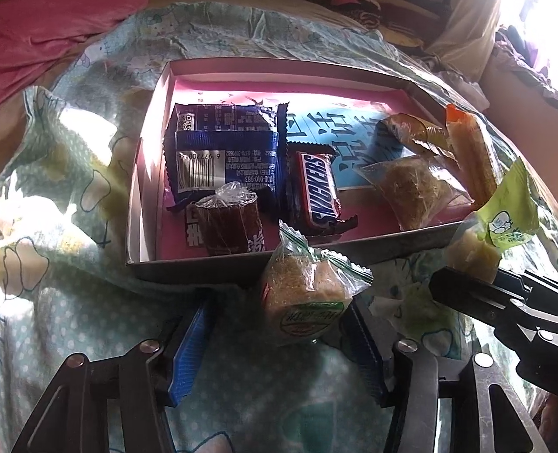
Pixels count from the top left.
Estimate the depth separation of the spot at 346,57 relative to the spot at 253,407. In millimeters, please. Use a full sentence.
The distance from the camera to the spot at 346,57 minus the distance to the spot at 253,407 comes out to 329 mm.
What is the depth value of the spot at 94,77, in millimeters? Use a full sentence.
From the viewpoint of this photo, the spot at 94,77 is 245 mm away.
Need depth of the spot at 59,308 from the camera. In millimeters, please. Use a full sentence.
The z-distance from the camera to the spot at 59,308 is 88 mm.
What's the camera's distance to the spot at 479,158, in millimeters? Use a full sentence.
Seen from the camera, the spot at 479,158 lies at a depth of 169 mm.
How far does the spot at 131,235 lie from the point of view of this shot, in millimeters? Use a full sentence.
The spot at 131,235 is at a depth of 100 mm.
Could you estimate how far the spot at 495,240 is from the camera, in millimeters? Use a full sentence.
The spot at 495,240 has a depth from the camera of 97 mm.
